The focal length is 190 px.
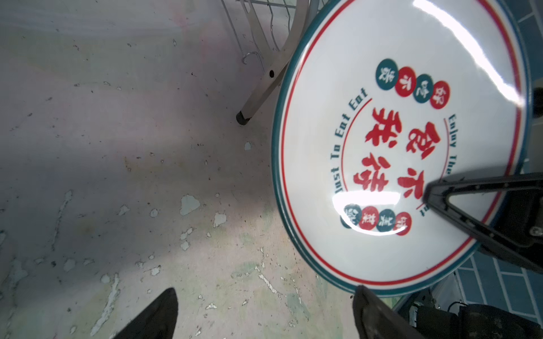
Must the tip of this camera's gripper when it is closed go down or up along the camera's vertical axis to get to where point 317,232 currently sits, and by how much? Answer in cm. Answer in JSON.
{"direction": "up", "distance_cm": 1.8}

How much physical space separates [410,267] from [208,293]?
0.590 ft

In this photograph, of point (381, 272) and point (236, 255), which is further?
point (236, 255)

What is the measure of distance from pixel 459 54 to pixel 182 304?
0.935ft

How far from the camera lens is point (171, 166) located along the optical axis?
0.189 metres

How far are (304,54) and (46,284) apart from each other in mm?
221

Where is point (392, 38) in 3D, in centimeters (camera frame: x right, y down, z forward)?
(8.1, -8.5, 12.1)

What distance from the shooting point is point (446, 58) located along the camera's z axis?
0.131 m

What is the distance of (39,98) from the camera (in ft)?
0.478

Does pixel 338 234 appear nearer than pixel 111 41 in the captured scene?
Yes

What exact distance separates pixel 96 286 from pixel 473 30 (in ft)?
1.051

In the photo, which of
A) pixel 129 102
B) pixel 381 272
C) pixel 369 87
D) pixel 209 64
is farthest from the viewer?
pixel 209 64

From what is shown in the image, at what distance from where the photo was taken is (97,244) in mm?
150

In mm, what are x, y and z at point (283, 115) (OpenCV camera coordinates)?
(10, -35, 108)

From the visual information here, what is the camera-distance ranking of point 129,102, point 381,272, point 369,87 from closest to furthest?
point 369,87 < point 381,272 < point 129,102

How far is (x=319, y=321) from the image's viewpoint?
10.07 inches

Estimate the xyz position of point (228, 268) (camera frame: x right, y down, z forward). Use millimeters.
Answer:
(-39, 87, 202)

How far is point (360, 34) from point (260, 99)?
4.31 inches

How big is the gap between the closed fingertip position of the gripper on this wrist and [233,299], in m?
0.128

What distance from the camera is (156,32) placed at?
20.3 cm

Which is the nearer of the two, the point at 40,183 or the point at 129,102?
the point at 40,183

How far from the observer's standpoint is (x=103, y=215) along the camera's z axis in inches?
6.08

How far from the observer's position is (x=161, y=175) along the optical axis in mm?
182

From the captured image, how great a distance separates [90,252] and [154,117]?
12.0cm

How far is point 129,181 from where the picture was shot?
6.62 inches

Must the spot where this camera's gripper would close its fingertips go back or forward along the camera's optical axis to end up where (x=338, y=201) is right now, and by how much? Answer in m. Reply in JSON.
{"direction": "forward", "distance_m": 0.038}

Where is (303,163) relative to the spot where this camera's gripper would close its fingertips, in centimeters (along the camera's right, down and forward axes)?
(2.3, -6.1, 2.3)
